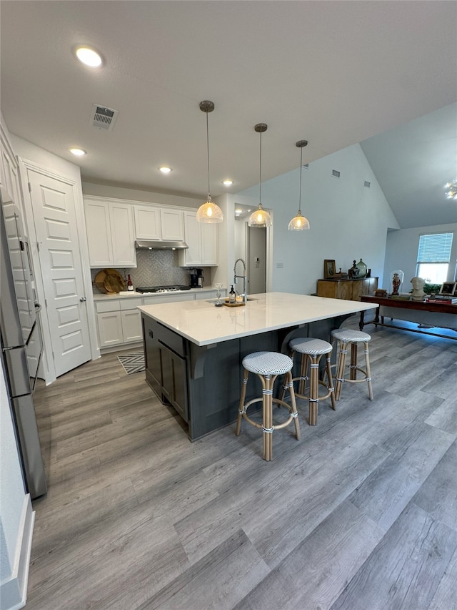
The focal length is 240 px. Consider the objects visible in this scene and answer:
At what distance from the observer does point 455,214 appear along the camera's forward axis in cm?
683

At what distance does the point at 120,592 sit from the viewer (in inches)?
39.5

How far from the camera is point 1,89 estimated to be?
1.77 metres

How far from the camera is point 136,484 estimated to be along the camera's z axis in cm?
151

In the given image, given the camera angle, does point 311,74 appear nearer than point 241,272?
Yes

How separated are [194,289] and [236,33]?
10.9ft

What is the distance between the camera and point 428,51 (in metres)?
1.52

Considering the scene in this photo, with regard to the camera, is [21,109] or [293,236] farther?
[293,236]

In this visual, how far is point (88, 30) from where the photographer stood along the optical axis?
1345 mm

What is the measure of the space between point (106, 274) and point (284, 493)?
12.4 ft

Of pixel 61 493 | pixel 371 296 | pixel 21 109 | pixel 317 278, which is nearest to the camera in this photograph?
pixel 61 493

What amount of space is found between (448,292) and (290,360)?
454 centimetres

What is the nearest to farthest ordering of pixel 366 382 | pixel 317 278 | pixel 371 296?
pixel 366 382 → pixel 371 296 → pixel 317 278

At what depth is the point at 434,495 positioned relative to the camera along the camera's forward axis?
1409 mm

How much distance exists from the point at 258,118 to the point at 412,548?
308 centimetres

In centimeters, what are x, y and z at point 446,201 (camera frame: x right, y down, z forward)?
(593, -281, 654)

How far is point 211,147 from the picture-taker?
8.87 feet

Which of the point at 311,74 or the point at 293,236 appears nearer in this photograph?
the point at 311,74

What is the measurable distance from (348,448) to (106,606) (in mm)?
1597

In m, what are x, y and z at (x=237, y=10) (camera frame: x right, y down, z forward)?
(0.05, -1.52, 1.24)

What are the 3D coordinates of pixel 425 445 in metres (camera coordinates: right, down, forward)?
(1.47, 1.04, 1.80)

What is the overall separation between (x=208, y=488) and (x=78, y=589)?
2.25 feet

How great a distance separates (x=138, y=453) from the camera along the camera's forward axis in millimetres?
1754
